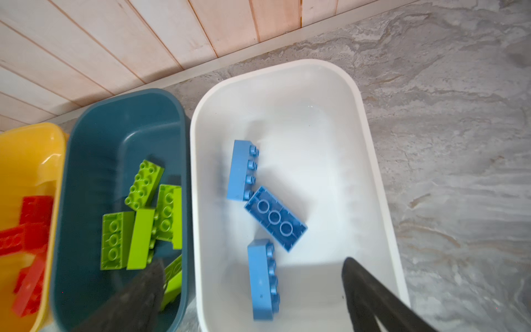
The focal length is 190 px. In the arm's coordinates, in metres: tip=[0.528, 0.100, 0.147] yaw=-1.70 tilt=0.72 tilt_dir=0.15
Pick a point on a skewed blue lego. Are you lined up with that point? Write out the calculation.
Skewed blue lego: at (268, 210)
Spot straight below the gripper: (279, 239)
Gap right in the picture ≈ -0.012 m
Gap up in the picture ≈ 0.027 m
Picture right, in the arm's axes = (cos(yaw), sin(yaw)) = (cos(-1.70), sin(-1.70)) = (-0.129, -0.992)
Picture up, in the arm's axes = (-sin(yaw), cos(yaw)) = (0.992, -0.129)
Move = gap right × picture right + gap up × picture up = -0.012 × (-0.129, -0.992) + 0.027 × (0.992, -0.129) = (0.028, 0.008) m
Target = tip + move = (0.528, 0.100) + (0.028, 0.008) = (0.556, 0.108) m
Length of the move = √(0.028² + 0.008²) = 0.029 m
Lined up (within 0.02 m)? 0.029 ≥ 0.02, so no
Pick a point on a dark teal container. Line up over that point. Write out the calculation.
Dark teal container: at (135, 127)
Spot straight below the gripper: (279, 239)
Gap right in the picture ≈ -0.213 m
Gap up in the picture ≈ 0.139 m
Picture right, in the arm's axes = (cos(yaw), sin(yaw)) = (cos(-1.70), sin(-1.70)) = (-0.129, -0.992)
Picture up, in the arm's axes = (-sin(yaw), cos(yaw)) = (0.992, -0.129)
Move = gap right × picture right + gap up × picture up = -0.213 × (-0.129, -0.992) + 0.139 × (0.992, -0.129) = (0.165, 0.193) m
Target = tip + move = (0.528, 0.100) + (0.165, 0.193) = (0.693, 0.293) m
Length of the move = √(0.165² + 0.193²) = 0.254 m
Already lined up (within 0.02 m)? 0.254 ≥ 0.02, so no
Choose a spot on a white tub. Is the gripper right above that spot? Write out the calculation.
White tub: at (292, 106)
Spot straight below the gripper: (279, 239)
Gap right in the picture ≈ 0.018 m
Gap up in the picture ≈ 0.144 m
Picture right, in the arm's axes = (cos(yaw), sin(yaw)) = (cos(-1.70), sin(-1.70)) = (-0.129, -0.992)
Picture up, in the arm's axes = (-sin(yaw), cos(yaw)) = (0.992, -0.129)
Move = gap right × picture right + gap up × picture up = 0.018 × (-0.129, -0.992) + 0.144 × (0.992, -0.129) = (0.141, -0.036) m
Target = tip + move = (0.528, 0.100) + (0.141, -0.036) = (0.669, 0.064) m
Length of the move = √(0.141² + (-0.036)²) = 0.146 m
Lined up (within 0.02 m)? 0.146 ≥ 0.02, so no
